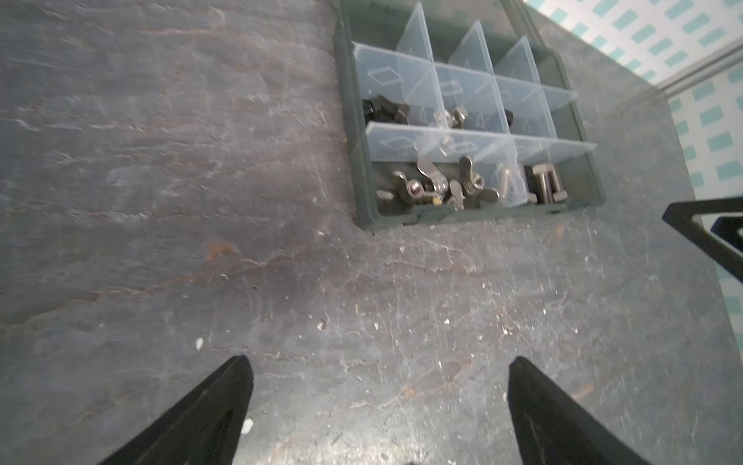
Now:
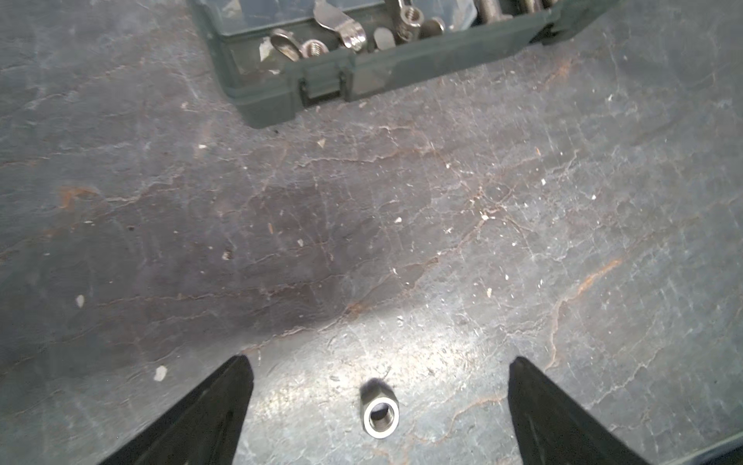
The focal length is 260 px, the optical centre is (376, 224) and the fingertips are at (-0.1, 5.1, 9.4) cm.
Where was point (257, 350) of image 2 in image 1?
[328, 417]
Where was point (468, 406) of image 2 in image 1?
out of view
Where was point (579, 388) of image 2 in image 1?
out of view
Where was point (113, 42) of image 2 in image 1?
[277, 144]
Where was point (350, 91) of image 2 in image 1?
[434, 221]
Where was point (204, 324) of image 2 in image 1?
[292, 385]
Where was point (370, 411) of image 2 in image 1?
out of view
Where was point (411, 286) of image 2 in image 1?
[450, 380]
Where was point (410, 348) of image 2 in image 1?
[444, 437]
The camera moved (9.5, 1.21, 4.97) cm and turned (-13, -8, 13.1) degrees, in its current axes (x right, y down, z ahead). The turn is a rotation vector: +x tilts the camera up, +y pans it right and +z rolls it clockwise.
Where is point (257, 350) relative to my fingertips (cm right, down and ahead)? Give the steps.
Same point in image 1: (328, 417)
Lens distortion: small
Without the rotation = (328, 417) rotated by (13, 8, -13.1) degrees = (401, 338)
Disparity in x = 401 - 257 = 144 px
Pixels from centre = 401 - 376 = 25 px
Depth = (focal length * move right - pixels from centre * move ahead) / disparity = (260 * 9.5 - 25 * 4.97) / 144 = (2470 - 124.25) / 144 = 2345.75 / 144 = 16.3 cm
Right of the camera: about -7.5 cm
Down from the camera: about 7.4 cm
From the fingertips = (right, down, depth) - fingertips = (-7.5, 7.4, 16.3) - (-0.1, 5.1, 9.4) = (-7.4, 2.3, 6.9) cm
Would closing now pinch that exact spot? no
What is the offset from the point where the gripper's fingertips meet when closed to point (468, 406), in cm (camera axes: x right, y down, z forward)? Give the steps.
Same point in image 1: out of view, so can't triangulate
Depth: about 19.0 cm
Right of the camera: about 6.8 cm
Down from the camera: about 12.4 cm
From the fingertips = (right, down, depth) - fingertips = (6.8, 12.4, 19.0) - (-0.1, 5.1, 9.4) = (6.9, 7.3, 9.6) cm
Would closing now pinch that exact spot? no
